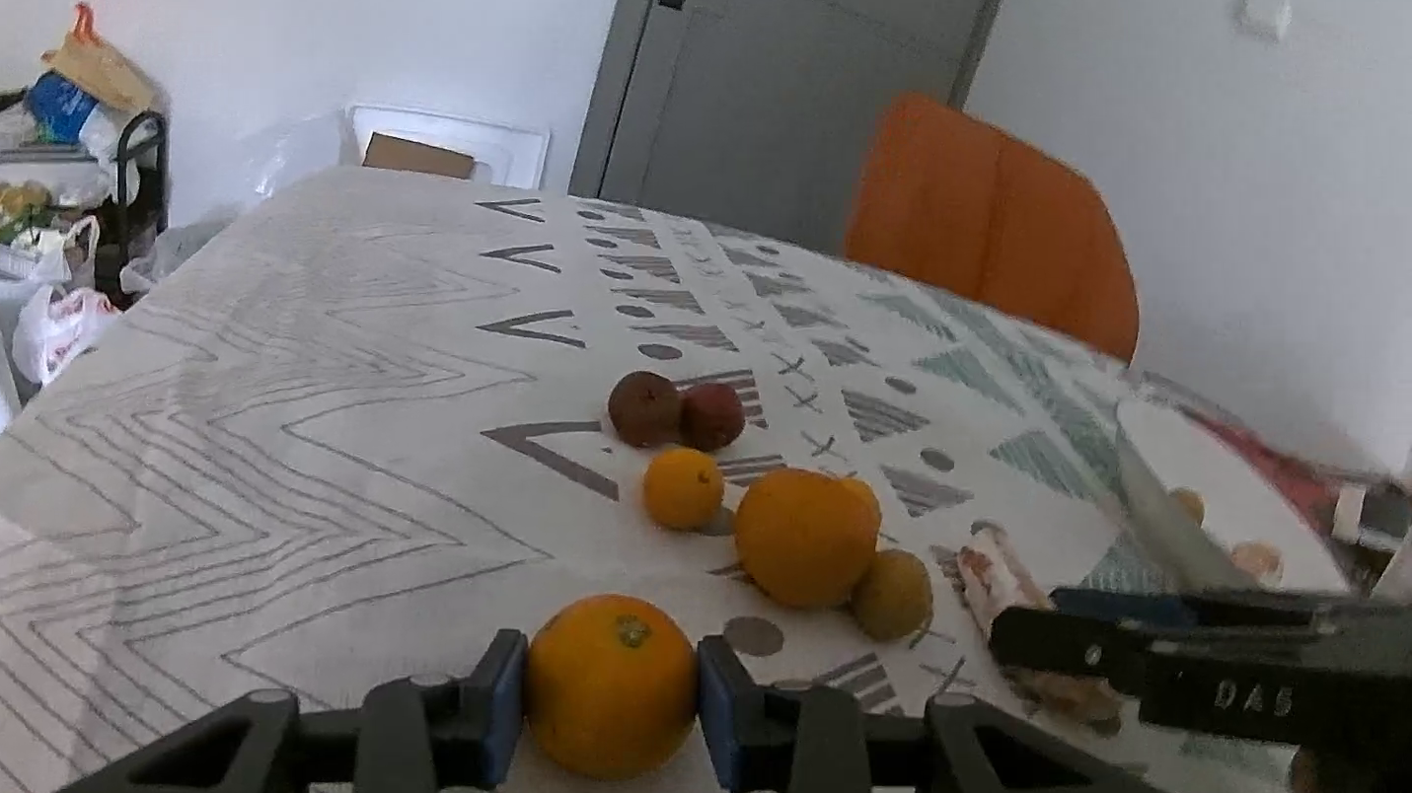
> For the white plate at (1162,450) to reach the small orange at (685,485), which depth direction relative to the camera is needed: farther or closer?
closer
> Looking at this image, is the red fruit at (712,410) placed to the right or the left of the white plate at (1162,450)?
left
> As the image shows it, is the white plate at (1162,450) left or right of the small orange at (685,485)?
right
